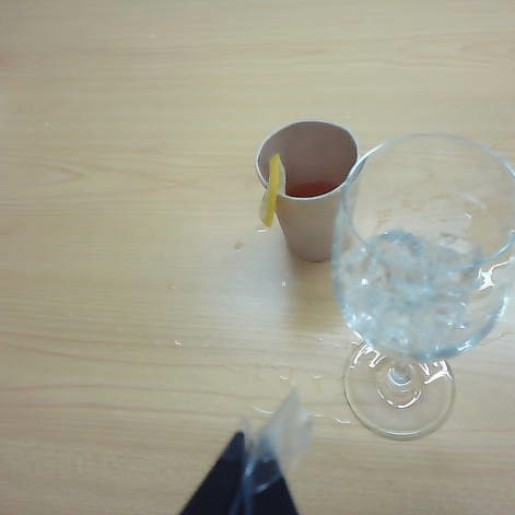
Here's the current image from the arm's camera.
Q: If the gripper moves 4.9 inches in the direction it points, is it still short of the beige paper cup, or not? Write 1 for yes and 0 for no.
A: 1
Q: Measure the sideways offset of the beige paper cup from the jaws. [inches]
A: My estimate is 0.9 inches right.
